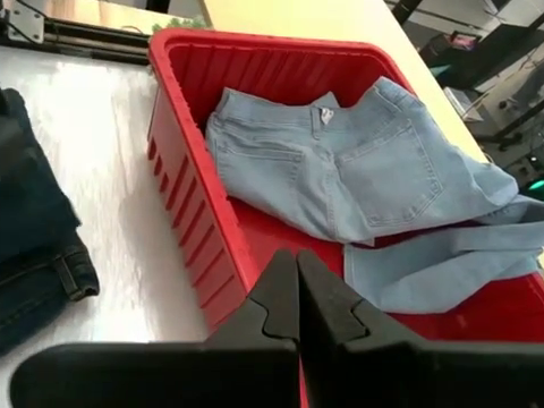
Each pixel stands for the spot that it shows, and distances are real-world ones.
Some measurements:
From point (156, 163) to point (501, 129) it is 259.7 centimeters.
The distance from the camera to point (434, 142) is 57.0 centimeters.
Comparing point (156, 163) and point (141, 28), the more distant object is point (141, 28).
